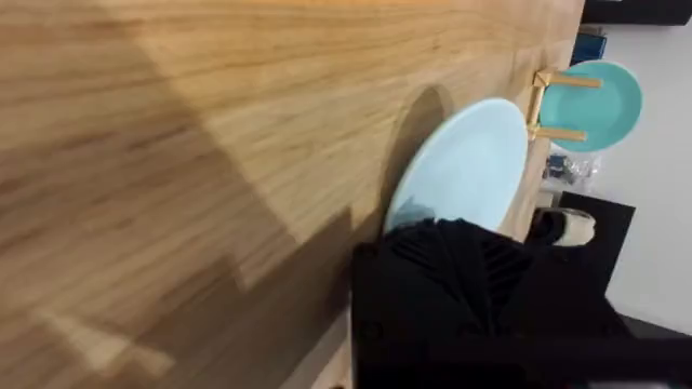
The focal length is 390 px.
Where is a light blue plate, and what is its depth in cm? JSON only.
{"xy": [599, 111], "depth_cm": 50.4}
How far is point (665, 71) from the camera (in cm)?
190.2
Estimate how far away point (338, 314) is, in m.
0.17
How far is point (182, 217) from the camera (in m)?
0.09
